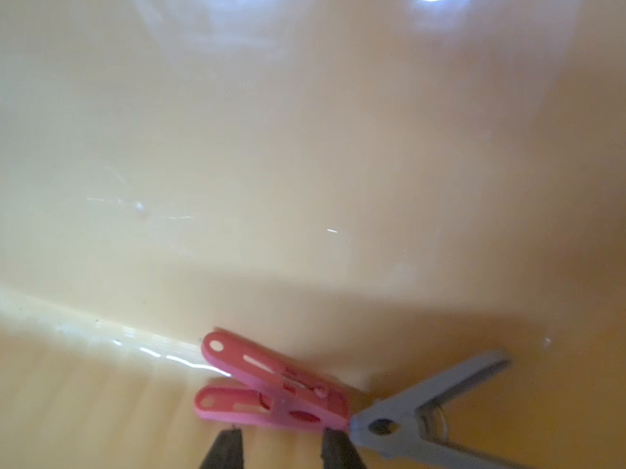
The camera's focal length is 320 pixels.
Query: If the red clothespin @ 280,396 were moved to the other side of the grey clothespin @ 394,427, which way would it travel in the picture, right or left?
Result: Right
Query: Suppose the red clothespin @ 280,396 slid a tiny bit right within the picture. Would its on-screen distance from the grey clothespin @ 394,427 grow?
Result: No
